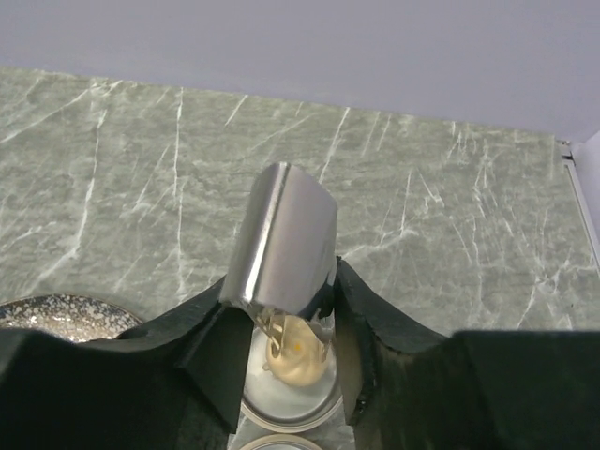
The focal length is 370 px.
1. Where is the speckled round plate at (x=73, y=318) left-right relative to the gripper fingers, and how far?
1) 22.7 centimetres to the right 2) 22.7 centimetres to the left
2
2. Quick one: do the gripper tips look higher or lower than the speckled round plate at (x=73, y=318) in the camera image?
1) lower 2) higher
2
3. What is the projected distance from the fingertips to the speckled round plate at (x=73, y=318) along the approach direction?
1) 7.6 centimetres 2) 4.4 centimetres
1
